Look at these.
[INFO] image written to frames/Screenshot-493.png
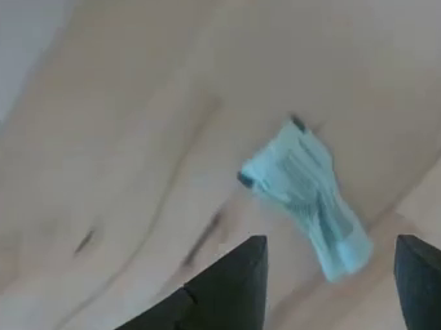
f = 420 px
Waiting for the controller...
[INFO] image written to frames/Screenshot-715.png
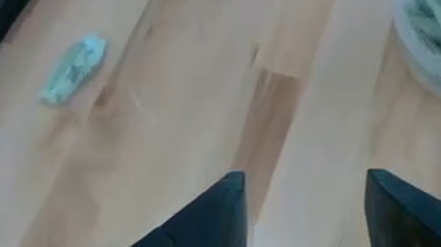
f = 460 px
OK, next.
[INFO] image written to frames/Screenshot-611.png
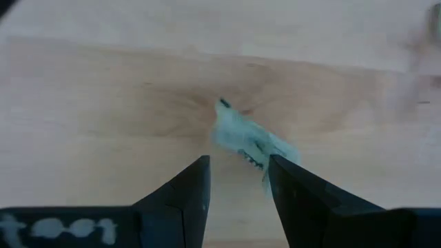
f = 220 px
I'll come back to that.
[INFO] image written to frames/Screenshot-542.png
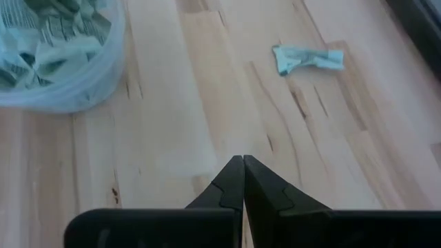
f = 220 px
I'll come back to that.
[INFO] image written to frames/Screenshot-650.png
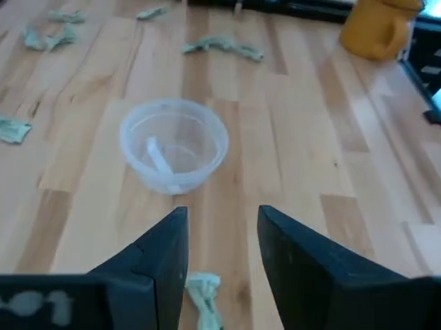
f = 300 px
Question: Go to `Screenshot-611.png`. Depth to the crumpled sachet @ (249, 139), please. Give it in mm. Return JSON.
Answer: {"result_mm": 114}

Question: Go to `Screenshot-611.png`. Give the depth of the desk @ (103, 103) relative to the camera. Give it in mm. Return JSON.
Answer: {"result_mm": 108}

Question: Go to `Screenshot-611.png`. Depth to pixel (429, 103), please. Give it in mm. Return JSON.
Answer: {"result_mm": 143}

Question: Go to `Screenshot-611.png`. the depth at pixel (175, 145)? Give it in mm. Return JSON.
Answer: {"result_mm": 117}

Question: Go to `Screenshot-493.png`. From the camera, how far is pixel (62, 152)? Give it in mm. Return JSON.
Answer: {"result_mm": 155}

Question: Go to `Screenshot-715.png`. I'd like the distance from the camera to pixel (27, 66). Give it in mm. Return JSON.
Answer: {"result_mm": 339}

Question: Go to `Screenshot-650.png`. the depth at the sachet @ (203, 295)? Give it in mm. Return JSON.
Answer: {"result_mm": 250}

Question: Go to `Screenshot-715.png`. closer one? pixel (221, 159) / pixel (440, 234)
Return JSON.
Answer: {"result": "pixel (440, 234)"}

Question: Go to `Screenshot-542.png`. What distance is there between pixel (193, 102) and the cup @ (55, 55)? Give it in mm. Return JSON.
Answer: {"result_mm": 94}

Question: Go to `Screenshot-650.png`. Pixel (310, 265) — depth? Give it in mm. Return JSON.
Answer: {"result_mm": 69}

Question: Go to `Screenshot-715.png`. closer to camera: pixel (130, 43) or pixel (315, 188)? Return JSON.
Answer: {"result": "pixel (315, 188)"}

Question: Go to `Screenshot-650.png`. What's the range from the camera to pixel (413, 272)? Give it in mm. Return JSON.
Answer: {"result_mm": 309}

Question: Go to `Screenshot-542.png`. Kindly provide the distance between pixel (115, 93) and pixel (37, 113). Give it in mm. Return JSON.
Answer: {"result_mm": 57}

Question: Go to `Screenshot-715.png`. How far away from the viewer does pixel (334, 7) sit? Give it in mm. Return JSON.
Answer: {"result_mm": 311}

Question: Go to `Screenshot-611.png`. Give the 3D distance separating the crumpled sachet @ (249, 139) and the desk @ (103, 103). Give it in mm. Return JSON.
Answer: {"result_mm": 74}

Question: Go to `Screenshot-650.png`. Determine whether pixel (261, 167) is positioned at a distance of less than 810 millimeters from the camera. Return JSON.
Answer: {"result": true}

